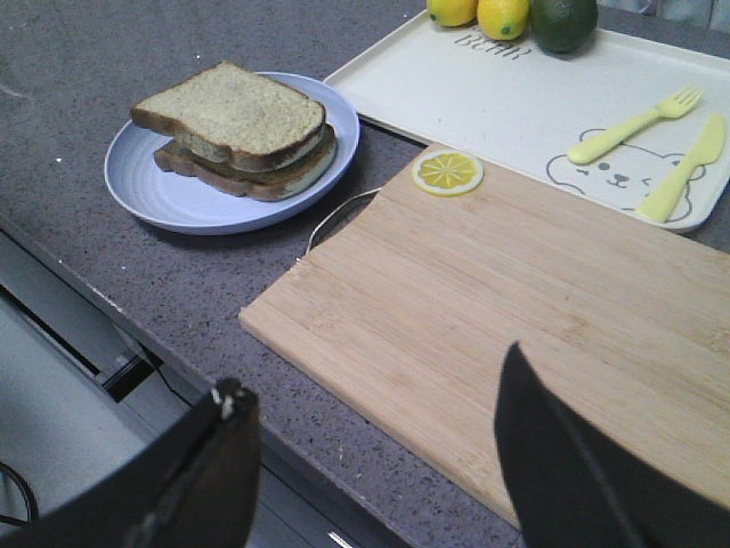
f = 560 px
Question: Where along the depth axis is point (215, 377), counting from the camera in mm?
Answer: 365 mm.

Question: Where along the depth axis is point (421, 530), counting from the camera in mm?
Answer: 296 mm.

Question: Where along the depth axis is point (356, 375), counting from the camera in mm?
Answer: 344 mm.

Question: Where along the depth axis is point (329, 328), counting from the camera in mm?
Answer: 368 mm.

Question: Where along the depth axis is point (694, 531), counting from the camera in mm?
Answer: 61 mm.

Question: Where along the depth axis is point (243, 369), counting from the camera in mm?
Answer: 367 mm.

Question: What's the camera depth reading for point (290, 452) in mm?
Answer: 336 mm.

